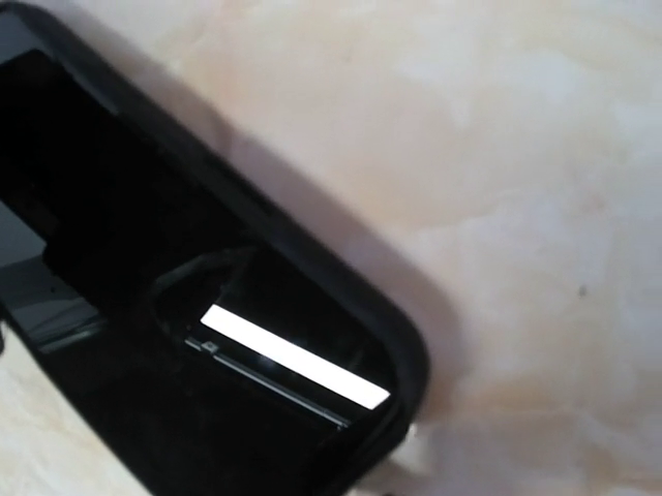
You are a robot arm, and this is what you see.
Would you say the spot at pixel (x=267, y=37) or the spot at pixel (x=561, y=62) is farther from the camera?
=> spot at pixel (x=267, y=37)
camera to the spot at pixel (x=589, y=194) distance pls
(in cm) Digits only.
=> 8.4
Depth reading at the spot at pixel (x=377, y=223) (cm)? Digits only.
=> 10.0
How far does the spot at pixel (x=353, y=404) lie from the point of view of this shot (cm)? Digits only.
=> 9.5
